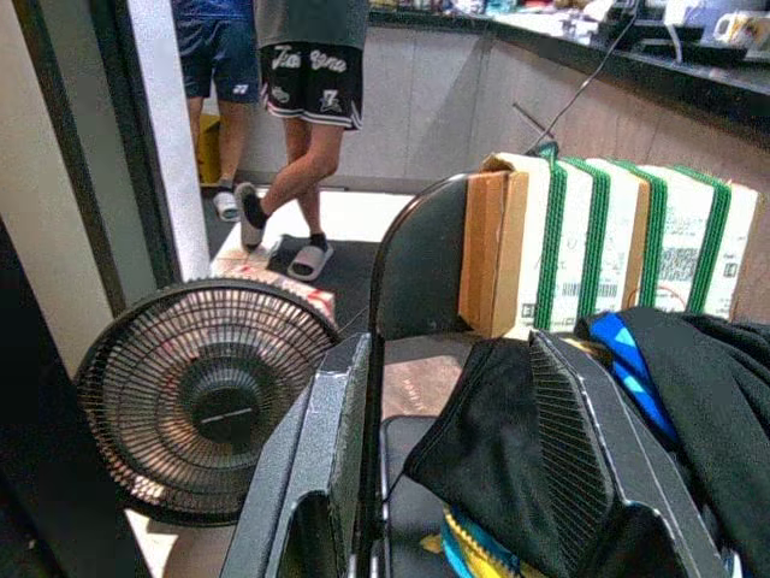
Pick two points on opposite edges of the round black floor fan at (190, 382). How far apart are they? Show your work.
Real size ≈ 31.0 cm
Endpoints: (127, 495), (247, 282)
Size in the image = sqrt((247 - 127)^2 + (495 - 282)^2) = 244 px
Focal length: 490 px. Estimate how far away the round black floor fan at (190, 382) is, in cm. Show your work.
Distance from the camera = focal length * real size / size in the image = 490 * 31.0 / 244 = 62.3 cm
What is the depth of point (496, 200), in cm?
41.7
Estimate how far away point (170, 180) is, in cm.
101.5
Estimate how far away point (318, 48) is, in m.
1.23
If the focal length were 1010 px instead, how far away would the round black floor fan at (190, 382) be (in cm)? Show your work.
Distance from the camera = focal length * real size / size in the image = 1010 * 31.0 / 244 = 128.3 cm
